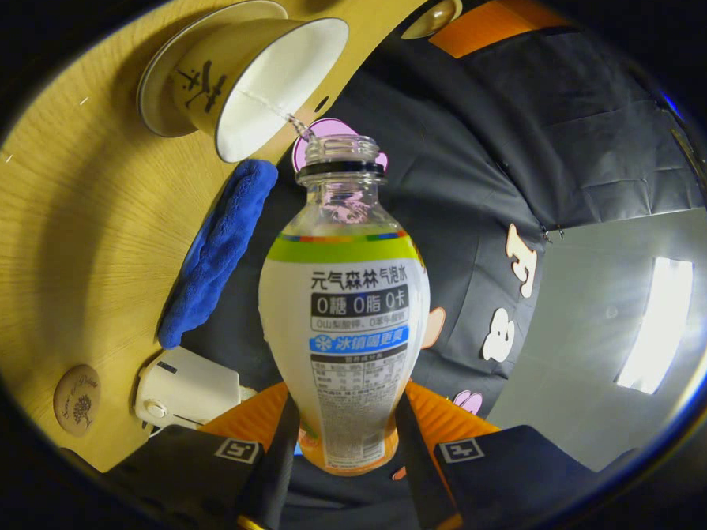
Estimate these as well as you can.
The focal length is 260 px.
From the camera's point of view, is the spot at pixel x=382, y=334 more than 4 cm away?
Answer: Yep.
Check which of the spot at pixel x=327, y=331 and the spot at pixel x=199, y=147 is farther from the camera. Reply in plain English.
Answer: Farther: the spot at pixel x=199, y=147
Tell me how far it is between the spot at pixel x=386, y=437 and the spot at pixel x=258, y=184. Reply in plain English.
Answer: Around 34.4 cm, point to point.
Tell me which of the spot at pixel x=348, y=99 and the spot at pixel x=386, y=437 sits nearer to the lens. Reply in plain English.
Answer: Looks like the spot at pixel x=386, y=437.
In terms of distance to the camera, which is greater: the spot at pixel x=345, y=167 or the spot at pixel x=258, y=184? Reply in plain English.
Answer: The spot at pixel x=258, y=184 is deeper.
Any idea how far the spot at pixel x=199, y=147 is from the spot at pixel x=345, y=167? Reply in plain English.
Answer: approx 17.5 cm
